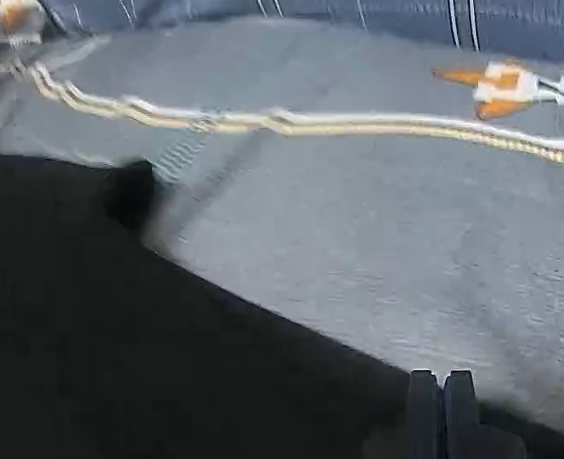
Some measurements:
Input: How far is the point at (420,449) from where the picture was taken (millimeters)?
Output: 88
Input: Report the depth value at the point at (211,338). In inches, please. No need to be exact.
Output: 7
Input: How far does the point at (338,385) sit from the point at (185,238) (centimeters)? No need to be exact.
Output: 10
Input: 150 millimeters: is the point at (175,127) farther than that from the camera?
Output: yes
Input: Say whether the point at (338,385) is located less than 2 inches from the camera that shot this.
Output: no
